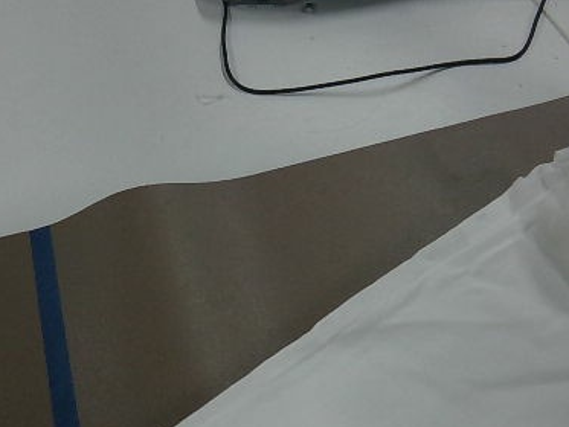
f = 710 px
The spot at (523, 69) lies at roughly 56.2 centimeters from the camera.
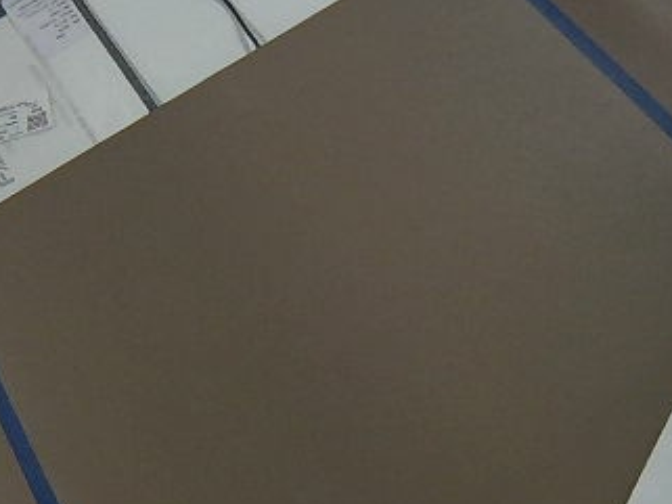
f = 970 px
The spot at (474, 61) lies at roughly 60.4 centimeters from the camera.
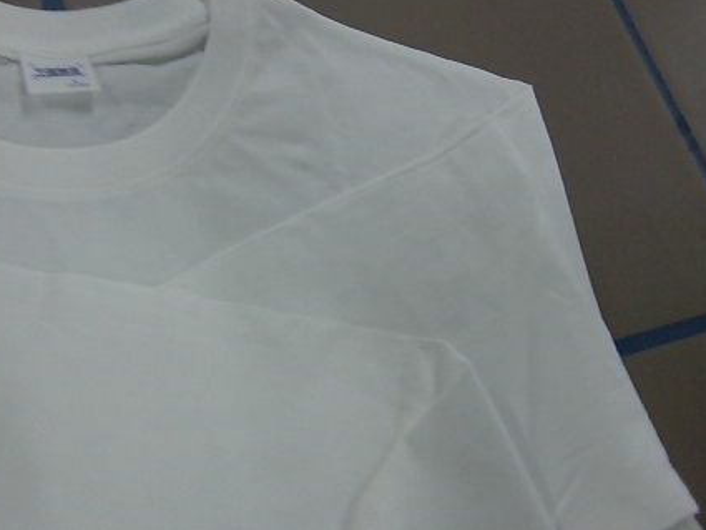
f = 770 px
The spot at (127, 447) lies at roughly 29.2 centimeters from the camera.
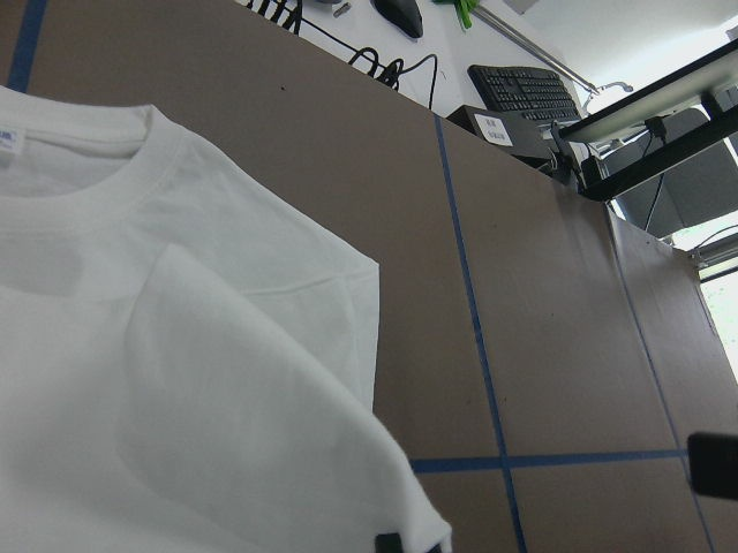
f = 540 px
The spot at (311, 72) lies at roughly 50.6 centimeters from the camera.
